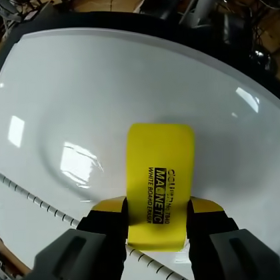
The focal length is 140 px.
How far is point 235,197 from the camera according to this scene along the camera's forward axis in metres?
0.136

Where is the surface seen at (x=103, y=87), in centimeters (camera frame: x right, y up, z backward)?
(-4.3, 5.8, -14.7)

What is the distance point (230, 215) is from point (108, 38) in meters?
0.284

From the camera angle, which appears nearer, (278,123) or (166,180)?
(166,180)

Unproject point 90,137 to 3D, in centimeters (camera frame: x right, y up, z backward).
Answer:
(-5.5, 0.3, -14.8)

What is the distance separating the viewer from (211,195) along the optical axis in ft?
0.454

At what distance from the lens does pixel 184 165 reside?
0.087m

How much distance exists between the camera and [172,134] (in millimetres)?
90

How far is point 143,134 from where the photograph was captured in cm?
9.2

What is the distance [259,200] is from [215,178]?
94 millimetres

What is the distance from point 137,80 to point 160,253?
0.724ft

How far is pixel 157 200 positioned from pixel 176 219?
0.020m

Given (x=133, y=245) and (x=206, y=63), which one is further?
(x=206, y=63)

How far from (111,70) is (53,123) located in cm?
9.5

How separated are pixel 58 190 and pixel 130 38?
8.35 inches

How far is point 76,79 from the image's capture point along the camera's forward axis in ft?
0.492

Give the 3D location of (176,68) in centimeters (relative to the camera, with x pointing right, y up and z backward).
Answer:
(4.0, 8.1, -14.1)

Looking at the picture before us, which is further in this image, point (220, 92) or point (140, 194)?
point (220, 92)

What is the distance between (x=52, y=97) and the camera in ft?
0.501

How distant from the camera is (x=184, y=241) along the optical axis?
0.083m

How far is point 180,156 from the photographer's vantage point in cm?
8.8
